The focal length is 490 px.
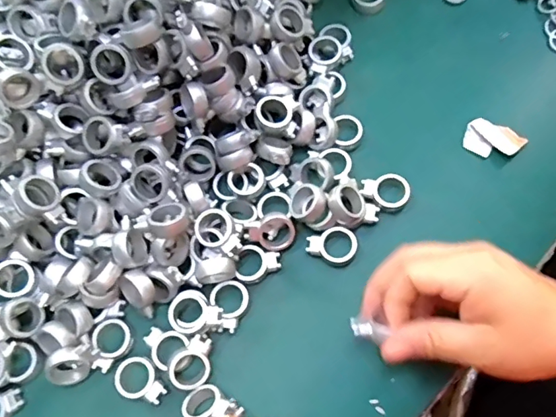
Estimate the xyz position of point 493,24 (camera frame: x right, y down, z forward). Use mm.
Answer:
(173, -147, 392)

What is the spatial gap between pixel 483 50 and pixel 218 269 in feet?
0.89

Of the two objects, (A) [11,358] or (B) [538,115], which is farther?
(B) [538,115]

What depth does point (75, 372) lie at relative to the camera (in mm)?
318

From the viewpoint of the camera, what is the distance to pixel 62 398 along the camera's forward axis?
320 mm

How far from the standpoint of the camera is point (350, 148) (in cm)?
36.0

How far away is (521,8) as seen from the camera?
1.301 ft

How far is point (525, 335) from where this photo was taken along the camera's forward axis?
24.1cm

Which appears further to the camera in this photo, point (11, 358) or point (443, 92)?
point (443, 92)

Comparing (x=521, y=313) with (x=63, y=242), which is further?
(x=63, y=242)

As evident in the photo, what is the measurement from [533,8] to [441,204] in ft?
0.62

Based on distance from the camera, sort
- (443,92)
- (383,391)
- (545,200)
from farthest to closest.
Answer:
(443,92), (545,200), (383,391)

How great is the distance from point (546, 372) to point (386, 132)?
202mm

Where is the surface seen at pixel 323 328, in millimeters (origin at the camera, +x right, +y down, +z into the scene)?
(31, 81, 321)

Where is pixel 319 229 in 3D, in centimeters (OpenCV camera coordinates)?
(2.9, 1.5, 33.7)

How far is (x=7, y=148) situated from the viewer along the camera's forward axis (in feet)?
1.09

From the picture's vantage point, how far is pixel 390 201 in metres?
0.34

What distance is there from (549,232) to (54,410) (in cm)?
35.3

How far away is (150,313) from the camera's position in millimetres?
329

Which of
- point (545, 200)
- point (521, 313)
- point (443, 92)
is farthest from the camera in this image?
point (443, 92)

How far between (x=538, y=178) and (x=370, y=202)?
0.405 feet

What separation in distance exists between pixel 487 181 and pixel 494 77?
90mm

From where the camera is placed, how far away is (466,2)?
40.5 cm
